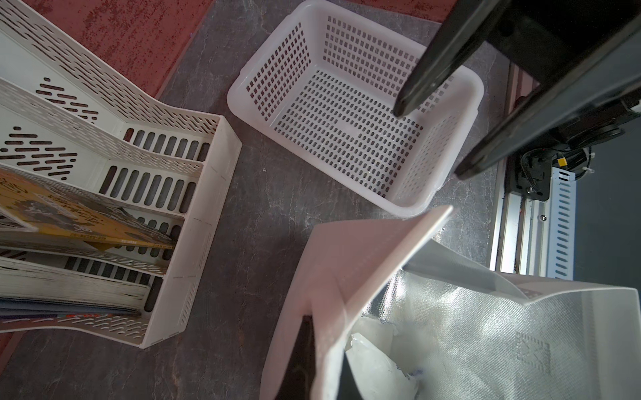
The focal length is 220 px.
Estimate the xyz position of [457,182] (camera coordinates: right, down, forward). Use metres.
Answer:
(0.263, -0.028, 0.424)

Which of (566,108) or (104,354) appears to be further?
(104,354)

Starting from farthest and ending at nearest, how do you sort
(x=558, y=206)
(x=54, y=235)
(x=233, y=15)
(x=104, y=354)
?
(x=233, y=15)
(x=558, y=206)
(x=104, y=354)
(x=54, y=235)

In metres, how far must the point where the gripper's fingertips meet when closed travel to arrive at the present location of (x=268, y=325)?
0.317

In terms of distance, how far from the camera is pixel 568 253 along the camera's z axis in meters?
0.385

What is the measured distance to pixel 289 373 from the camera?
2.54 inches

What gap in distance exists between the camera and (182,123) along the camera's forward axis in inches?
16.46

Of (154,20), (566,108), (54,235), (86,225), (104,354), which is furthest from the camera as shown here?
(154,20)

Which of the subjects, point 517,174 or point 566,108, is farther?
point 517,174

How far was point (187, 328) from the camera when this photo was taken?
36.7 cm

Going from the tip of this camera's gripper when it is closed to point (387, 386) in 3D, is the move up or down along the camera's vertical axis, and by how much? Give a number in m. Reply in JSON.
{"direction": "down", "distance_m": 0.173}

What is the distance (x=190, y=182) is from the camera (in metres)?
0.429

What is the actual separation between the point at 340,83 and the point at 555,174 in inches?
17.53

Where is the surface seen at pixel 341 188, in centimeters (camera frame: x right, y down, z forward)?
(4.5, -1.7, 42.5)

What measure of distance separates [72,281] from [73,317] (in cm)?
4.2

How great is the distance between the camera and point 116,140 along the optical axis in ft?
1.116

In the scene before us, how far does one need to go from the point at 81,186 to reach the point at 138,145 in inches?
4.49

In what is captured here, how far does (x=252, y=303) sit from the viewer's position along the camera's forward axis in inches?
14.76

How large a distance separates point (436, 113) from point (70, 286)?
0.588m

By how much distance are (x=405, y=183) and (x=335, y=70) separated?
274 mm

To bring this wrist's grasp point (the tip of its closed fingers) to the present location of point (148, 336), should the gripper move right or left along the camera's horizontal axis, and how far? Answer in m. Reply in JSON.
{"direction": "left", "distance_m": 0.217}

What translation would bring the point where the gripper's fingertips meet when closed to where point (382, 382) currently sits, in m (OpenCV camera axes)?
(0.081, 0.168, 0.190)

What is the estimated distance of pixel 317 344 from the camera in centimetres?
7.5

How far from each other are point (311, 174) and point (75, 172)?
41.6 cm

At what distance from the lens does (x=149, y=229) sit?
14.70 inches

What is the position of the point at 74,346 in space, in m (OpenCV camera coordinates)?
(-0.395, 0.225, 0.363)

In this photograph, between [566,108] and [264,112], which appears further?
[264,112]
